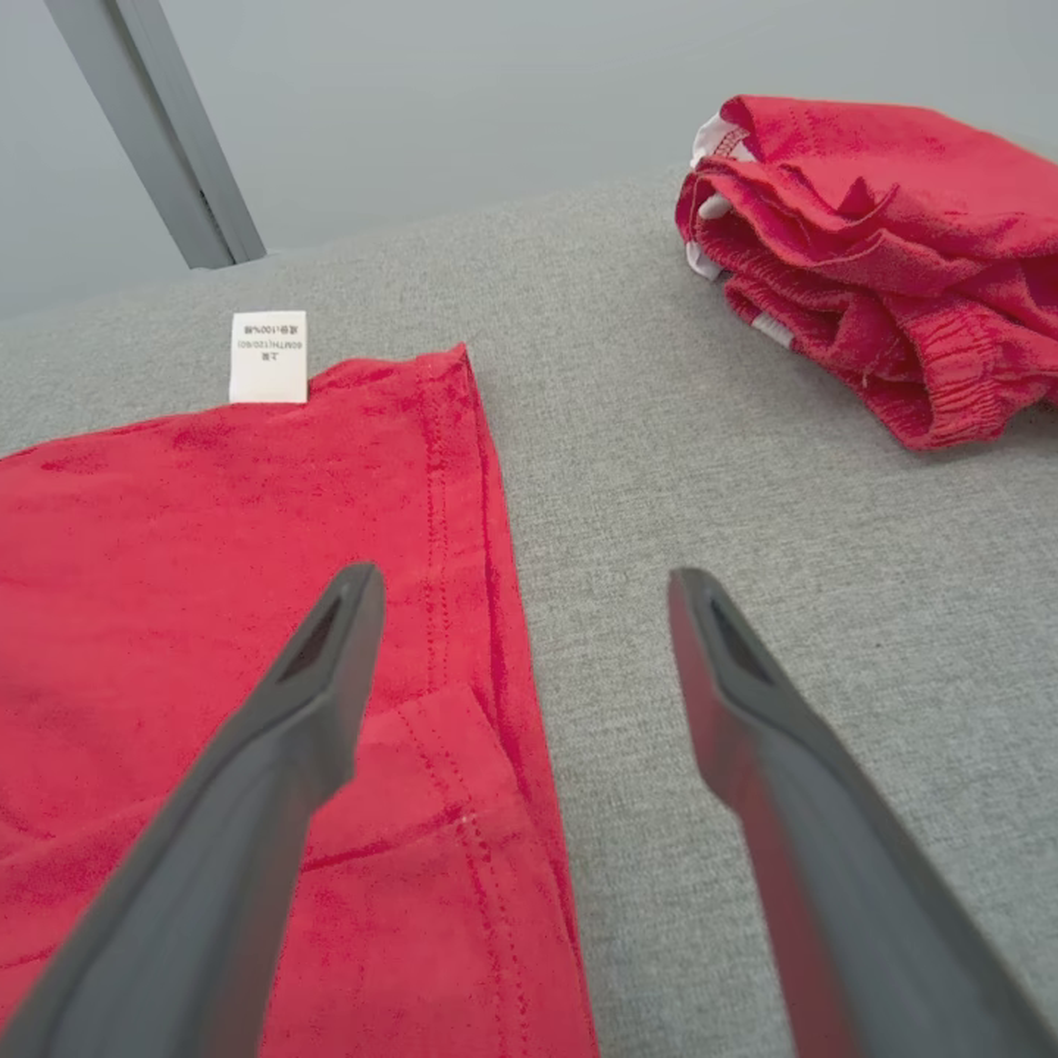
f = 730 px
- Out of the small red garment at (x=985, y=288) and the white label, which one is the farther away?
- the white label
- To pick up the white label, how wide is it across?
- 2.5 cm
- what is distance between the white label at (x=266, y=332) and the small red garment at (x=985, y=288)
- 21.5 cm
